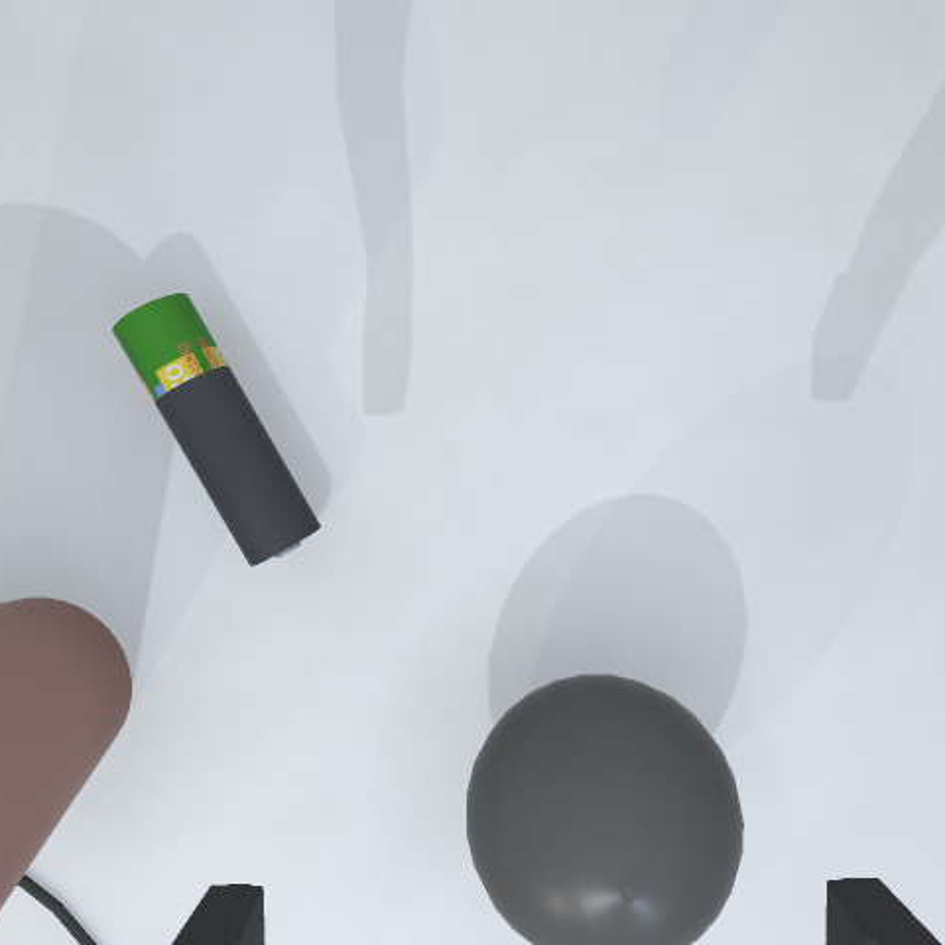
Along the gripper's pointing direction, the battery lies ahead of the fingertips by 0.075 meters.
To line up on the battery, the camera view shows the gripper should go up.
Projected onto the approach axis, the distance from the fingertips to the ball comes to 0.035 meters.
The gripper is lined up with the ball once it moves 0.015 meters to the right and 0.001 meters up.
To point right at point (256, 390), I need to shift 0.072 meters to the left and 0.090 meters up.
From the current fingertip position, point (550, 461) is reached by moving 0.009 meters to the right, 0.070 meters up and 0.097 meters forward.
